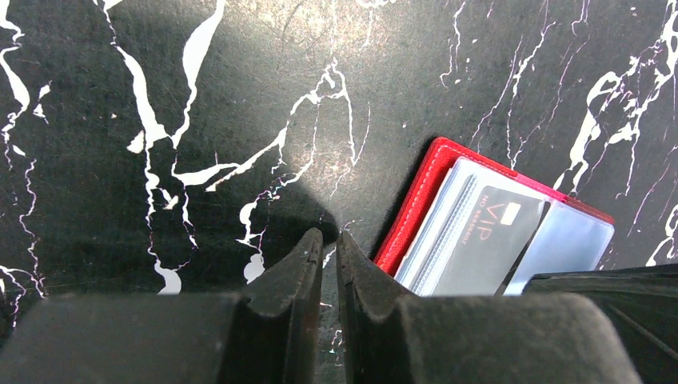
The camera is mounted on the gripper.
Is the surface at (169, 264) or is the surface at (623, 365) the farther one from the camera?
A) the surface at (623, 365)
B) the surface at (169, 264)
B
What's the 3D distance the surface at (541, 57) to the surface at (496, 226)?
A) 3.9 cm
B) 0.9 cm
C) 8.1 cm
D) 1.9 cm
C
From this vantage point, how far off is the surface at (496, 226)?
A) 9.8 cm
B) 17.0 cm
B
Depth of the surface at (168, 115) from the viewer?
A) 18.5 cm
B) 11.3 cm
B
How far does the camera sit from the surface at (356, 145)?
A) 49.2 cm
B) 92.1 cm
C) 14.0 cm
D) 26.3 cm
C
What's the straight distance from the surface at (356, 145) over to the surface at (376, 192)?
A) 2.4 cm
B) 1.3 cm
C) 8.2 cm
D) 4.5 cm
A
Let me know the depth of the surface at (376, 192).
A) 15.2 cm
B) 9.4 cm
A
